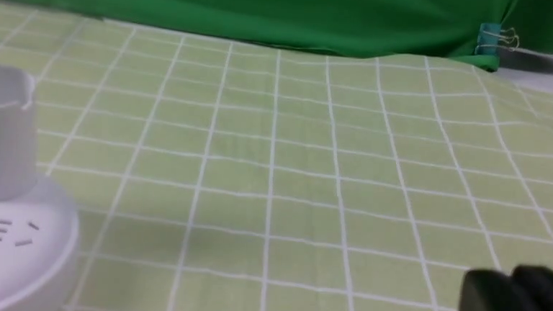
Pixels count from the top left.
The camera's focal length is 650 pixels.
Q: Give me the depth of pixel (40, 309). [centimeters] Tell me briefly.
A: From the lens, pixel (40, 309) is about 30.3 centimeters away.
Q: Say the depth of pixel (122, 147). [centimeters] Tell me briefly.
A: Seen from the camera, pixel (122, 147) lies at a depth of 45.4 centimeters.
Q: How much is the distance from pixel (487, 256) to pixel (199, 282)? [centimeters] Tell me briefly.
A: The distance from pixel (487, 256) to pixel (199, 282) is 18.2 centimeters.
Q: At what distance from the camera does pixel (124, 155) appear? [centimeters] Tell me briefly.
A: The range from the camera to pixel (124, 155) is 44.5 centimeters.
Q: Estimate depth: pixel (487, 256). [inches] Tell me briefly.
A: From where the picture was taken, pixel (487, 256) is about 16.1 inches away.
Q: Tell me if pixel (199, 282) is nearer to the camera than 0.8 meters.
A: Yes.
